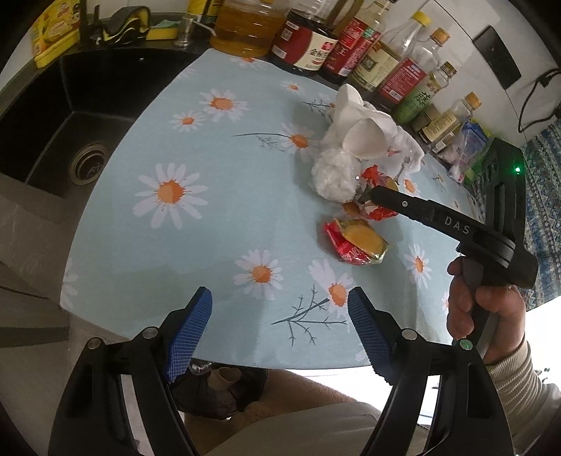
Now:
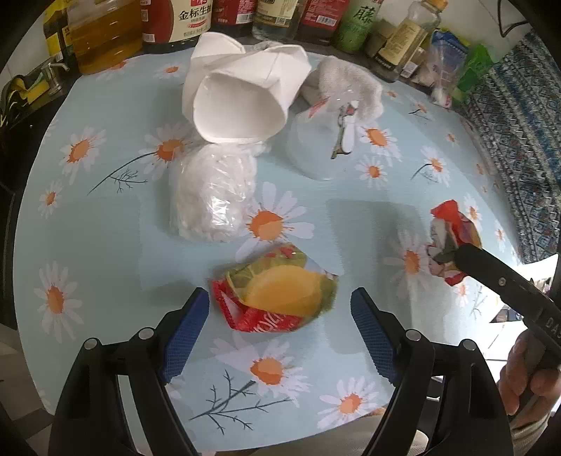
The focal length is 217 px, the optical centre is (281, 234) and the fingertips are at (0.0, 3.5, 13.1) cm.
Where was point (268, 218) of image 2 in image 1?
[353, 205]
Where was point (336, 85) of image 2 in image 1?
[400, 145]
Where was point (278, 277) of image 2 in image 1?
[362, 230]
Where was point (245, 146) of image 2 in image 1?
[355, 160]
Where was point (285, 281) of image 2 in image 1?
[365, 234]
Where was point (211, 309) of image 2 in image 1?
[316, 240]
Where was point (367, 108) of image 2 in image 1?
[413, 164]
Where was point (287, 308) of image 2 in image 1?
[365, 248]
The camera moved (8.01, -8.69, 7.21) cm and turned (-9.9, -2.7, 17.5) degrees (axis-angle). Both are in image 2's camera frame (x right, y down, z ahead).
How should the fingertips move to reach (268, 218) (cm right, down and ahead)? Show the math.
Same point in image 1: (353, 205)
Lens distortion: small
Without the rotation = (353, 205) rotated by (9.9, 2.7, -17.5) degrees = (349, 142)
Disparity in x = 349 - 268 = 81 px
Pixels from centre = 349 - 281 = 68 px
Depth = (focal length * move right - pixels from centre * move ahead) / disparity = (217 * 8.01 - 68 * 7.21) / 81 = (1738.17 - 490.28) / 81 = 1247.89 / 81 = 15.4 cm
Right of the camera = (x - centre x) * depth / focal length = (268 - 281) * 15.4 / 217 = -0.9 cm
Down from the camera = (y - centre y) * depth / focal length = (218 - 234) * 15.4 / 217 = -1.1 cm
Offset = (right, down, depth) - fingertips = (-0.9, -1.1, 15.4) - (0.0, 3.5, 13.1) = (-0.9, -4.6, 2.3) cm
Would the fingertips close on that exact spot? no
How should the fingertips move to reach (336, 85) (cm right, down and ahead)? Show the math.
Same point in image 1: (400, 145)
Lens distortion: too large to triangulate
Depth by eye ~ 14.0 cm
Right of the camera ~ 4.4 cm
Down from the camera ~ -12.0 cm
Offset = (right, down, depth) - fingertips = (4.4, -12.0, 14.0) - (0.0, 3.5, 13.1) = (4.4, -15.5, 0.9) cm
Would the fingertips close on that exact spot? no
